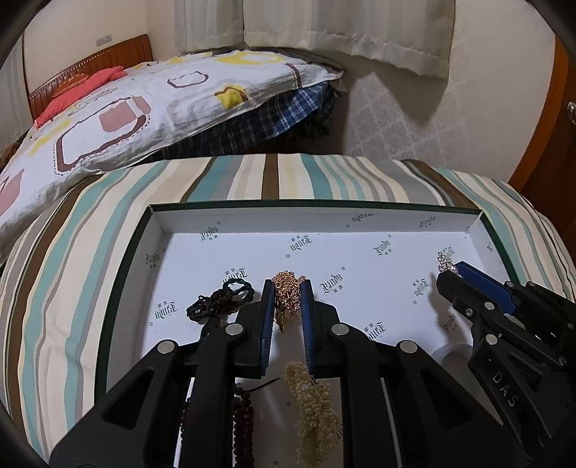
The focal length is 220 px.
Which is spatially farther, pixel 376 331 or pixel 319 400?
pixel 376 331

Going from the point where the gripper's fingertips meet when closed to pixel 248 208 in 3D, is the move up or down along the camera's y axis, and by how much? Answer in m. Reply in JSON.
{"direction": "up", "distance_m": 0.053}

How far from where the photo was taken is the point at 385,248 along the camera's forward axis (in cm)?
17.8

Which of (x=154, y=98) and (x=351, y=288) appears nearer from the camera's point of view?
(x=351, y=288)

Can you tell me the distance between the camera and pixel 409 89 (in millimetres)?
539

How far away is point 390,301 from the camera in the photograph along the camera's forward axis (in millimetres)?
149

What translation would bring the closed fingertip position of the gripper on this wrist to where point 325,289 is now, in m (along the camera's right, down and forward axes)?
(0.027, 0.007, 0.025)

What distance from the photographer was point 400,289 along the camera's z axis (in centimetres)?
15.5

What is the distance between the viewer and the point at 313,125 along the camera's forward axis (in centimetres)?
83.2

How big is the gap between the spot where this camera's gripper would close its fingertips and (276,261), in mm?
41

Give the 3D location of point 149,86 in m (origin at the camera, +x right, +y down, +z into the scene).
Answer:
(-0.396, -0.417, 0.436)

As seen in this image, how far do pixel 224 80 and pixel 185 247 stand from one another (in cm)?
53.0

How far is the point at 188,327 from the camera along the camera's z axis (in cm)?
13.1

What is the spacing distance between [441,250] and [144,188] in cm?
33.7

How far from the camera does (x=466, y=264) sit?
0.118m

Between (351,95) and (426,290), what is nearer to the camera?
(426,290)

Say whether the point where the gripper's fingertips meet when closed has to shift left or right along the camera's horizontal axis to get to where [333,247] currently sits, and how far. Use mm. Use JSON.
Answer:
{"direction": "right", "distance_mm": 37}

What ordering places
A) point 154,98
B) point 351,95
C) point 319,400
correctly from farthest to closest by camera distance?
1. point 351,95
2. point 154,98
3. point 319,400

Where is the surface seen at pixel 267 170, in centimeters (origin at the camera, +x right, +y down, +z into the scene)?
(-2.4, -7.1, 25.0)

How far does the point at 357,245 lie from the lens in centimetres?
18.0

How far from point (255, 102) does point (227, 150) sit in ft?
0.503

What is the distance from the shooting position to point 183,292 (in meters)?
0.147

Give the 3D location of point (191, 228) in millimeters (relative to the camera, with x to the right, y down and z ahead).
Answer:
(-83, -3, 178)

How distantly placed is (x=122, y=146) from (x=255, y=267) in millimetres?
397

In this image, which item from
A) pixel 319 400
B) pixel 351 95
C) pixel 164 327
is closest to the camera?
pixel 319 400

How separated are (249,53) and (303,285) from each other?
3.111ft

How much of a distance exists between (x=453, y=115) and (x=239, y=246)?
29.65 inches
